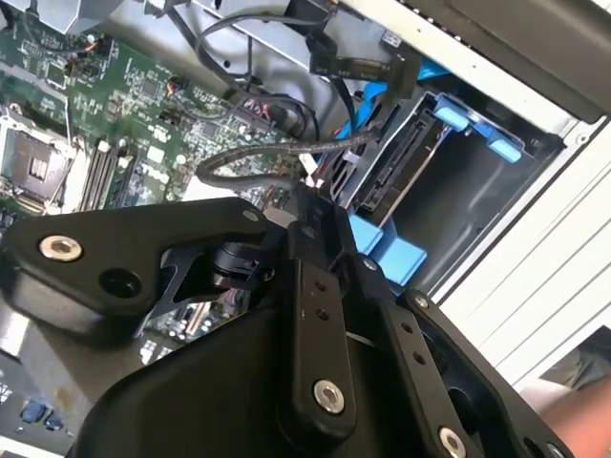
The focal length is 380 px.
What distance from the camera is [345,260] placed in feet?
0.426

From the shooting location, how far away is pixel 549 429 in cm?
8.6

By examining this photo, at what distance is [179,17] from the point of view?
295 mm

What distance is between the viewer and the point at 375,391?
0.081m

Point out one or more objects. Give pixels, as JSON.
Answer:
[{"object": "black disk wire", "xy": [277, 149]}]

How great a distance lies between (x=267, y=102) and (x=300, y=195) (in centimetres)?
18.1

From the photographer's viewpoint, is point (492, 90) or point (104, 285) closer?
point (104, 285)

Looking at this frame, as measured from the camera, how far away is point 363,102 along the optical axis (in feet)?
0.737

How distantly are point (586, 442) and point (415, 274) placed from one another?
1.807 ft

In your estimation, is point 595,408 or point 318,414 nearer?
point 318,414

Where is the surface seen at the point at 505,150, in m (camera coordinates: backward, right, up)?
(-0.181, 0.097, 0.037)

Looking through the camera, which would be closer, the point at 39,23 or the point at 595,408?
the point at 39,23

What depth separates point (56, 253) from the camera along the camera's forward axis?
2.65 inches

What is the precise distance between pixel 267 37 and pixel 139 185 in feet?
0.675

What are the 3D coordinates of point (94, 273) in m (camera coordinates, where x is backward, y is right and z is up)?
(-0.068, -0.038, -0.008)

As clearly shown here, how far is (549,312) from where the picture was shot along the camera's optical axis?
1.355 ft

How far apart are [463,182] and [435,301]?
0.274 ft

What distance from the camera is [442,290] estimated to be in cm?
21.3
